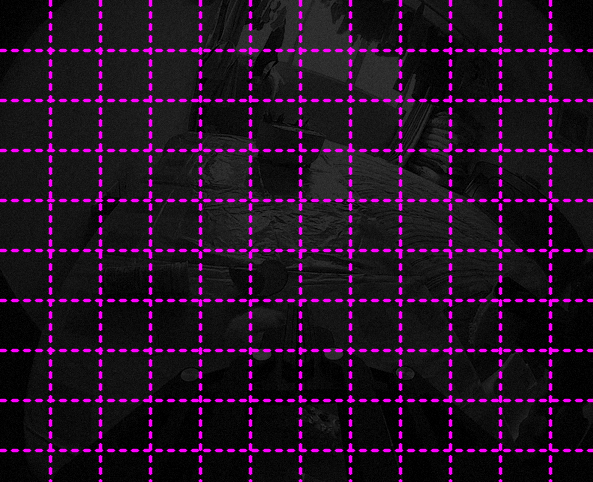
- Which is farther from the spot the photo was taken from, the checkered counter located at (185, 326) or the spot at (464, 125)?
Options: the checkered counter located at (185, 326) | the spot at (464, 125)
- the spot at (464, 125)
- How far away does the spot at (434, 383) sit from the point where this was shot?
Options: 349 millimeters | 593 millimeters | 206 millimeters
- 206 millimeters
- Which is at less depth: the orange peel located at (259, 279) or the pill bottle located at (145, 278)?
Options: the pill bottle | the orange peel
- the pill bottle
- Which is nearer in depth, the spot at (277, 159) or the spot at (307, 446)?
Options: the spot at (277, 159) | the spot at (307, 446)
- the spot at (307, 446)
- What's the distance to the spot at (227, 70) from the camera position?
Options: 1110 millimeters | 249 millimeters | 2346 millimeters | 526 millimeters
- 1110 millimeters
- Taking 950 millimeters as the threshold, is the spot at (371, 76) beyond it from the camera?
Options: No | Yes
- Yes
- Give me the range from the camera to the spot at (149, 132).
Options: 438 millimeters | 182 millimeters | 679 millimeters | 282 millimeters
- 679 millimeters
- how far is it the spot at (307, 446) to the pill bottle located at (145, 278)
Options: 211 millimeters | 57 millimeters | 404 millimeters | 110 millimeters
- 211 millimeters
